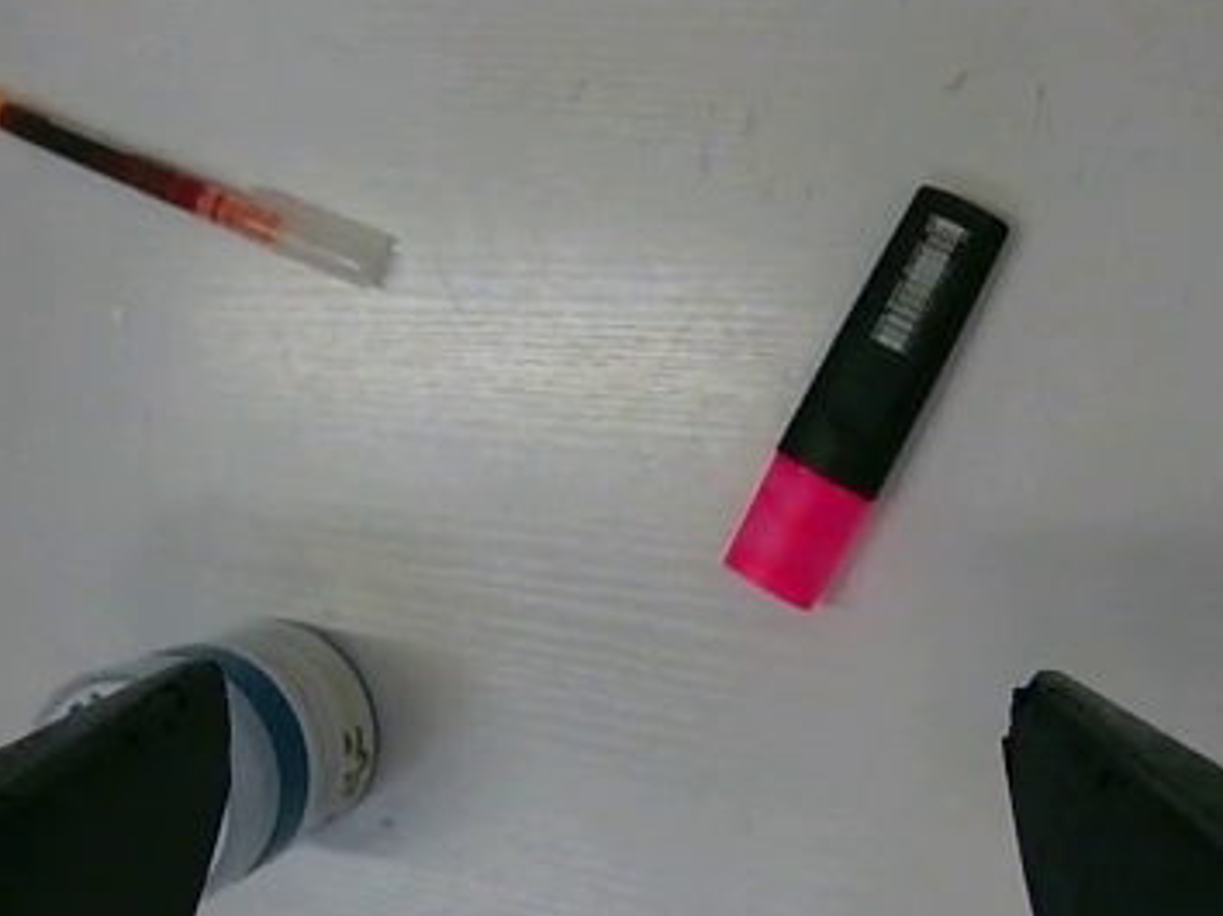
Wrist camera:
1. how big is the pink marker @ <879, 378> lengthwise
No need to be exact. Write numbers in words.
Four inches
